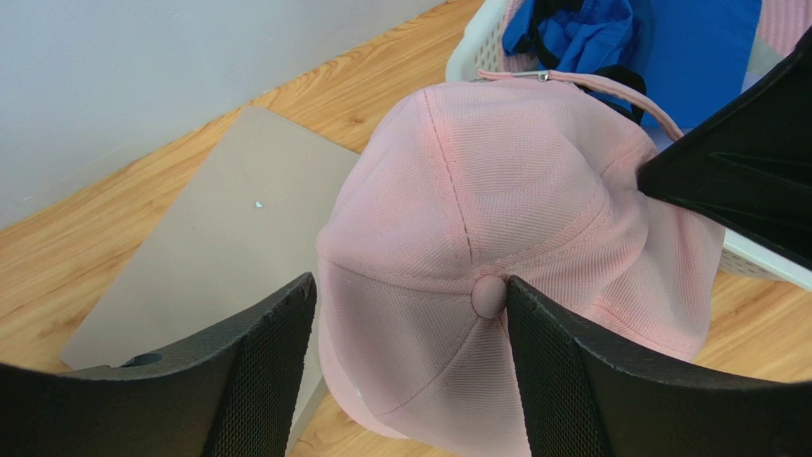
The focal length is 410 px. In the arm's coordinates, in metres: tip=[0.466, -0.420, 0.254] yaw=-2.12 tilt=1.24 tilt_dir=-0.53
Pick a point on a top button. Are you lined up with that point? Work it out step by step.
Top button: at (487, 296)
Going straight down, the gripper lands at: (409, 284)
Gap right in the image ≈ 0.027 m
Gap up in the image ≈ -0.006 m
Image right, in the arm's axes = (cos(yaw), sin(yaw)) = (cos(-2.12), sin(-2.12)) = (-0.522, -0.853)
Image up, in the arm's axes = (-sin(yaw), cos(yaw)) = (0.853, -0.522)
Move = gap right × image right + gap up × image up = 0.027 × (-0.522, -0.853) + (-0.006) × (0.853, -0.522) = (-0.019, -0.020) m
New position = tip + move = (0.466, -0.420) + (-0.019, -0.020) = (0.447, -0.440) m
Length of the move = √((-0.019)² + (-0.020)²) = 0.028 m
Lined up (within 0.02 m)? 0.028 ≥ 0.02, so no
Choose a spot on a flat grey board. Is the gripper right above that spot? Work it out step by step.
Flat grey board: at (220, 247)
Going straight down, the gripper lands at: (409, 284)
Gap right in the image ≈ -0.199 m
Gap up in the image ≈ 0.093 m
Image right, in the arm's axes = (cos(yaw), sin(yaw)) = (cos(-2.12), sin(-2.12)) = (-0.522, -0.853)
Image up, in the arm's axes = (-sin(yaw), cos(yaw)) = (0.853, -0.522)
Move = gap right × image right + gap up × image up = -0.199 × (-0.522, -0.853) + 0.093 × (0.853, -0.522) = (0.183, 0.121) m
New position = tip + move = (0.466, -0.420) + (0.183, 0.121) = (0.649, -0.299) m
Length of the move = √(0.183² + 0.121²) = 0.219 m
Lined up (within 0.02 m)? 0.219 ≥ 0.02, so no
